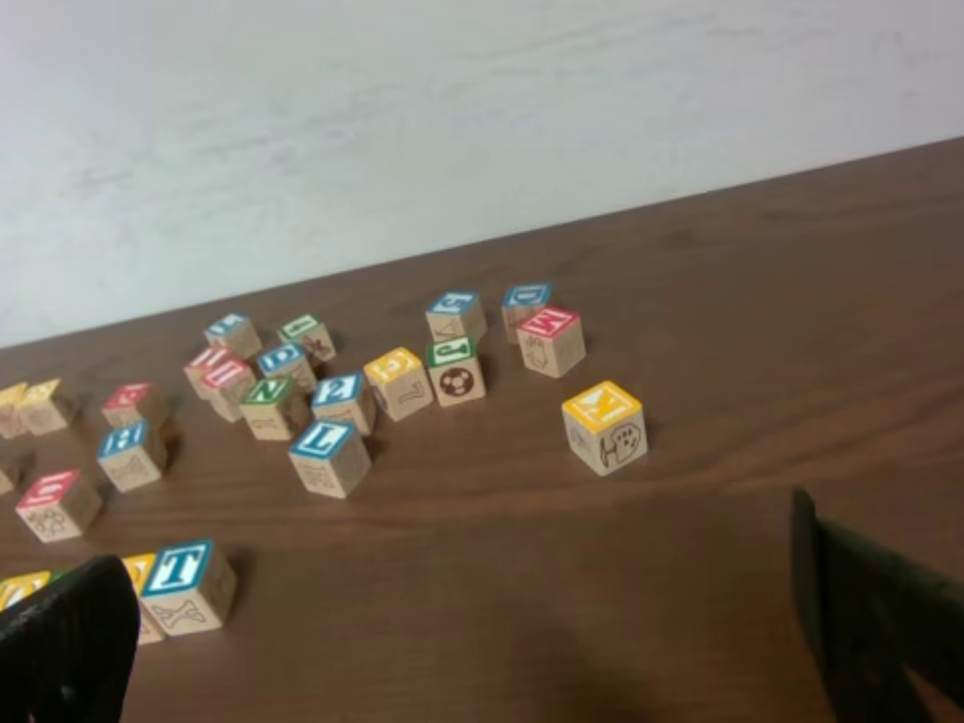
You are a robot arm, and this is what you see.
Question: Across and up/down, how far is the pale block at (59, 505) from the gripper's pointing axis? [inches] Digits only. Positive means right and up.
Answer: [-9.1, -6.6]

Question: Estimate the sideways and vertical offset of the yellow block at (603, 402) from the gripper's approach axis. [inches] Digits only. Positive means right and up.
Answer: [3.1, -3.3]

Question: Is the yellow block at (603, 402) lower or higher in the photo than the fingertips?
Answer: higher

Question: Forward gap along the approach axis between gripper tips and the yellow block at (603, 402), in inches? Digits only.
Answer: 8.5

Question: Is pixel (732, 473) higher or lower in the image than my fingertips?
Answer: higher

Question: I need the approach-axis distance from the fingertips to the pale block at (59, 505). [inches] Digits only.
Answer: 9.5

